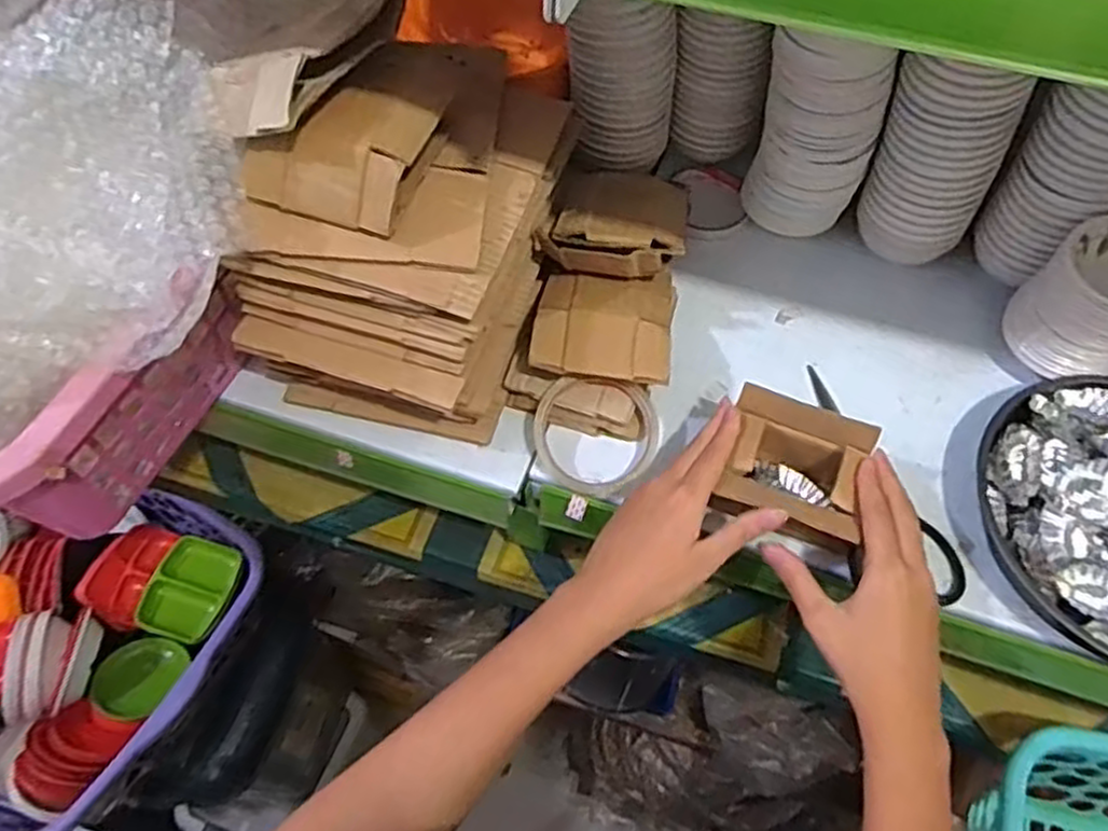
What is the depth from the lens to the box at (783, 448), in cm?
51.4
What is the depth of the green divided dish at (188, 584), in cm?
78.8
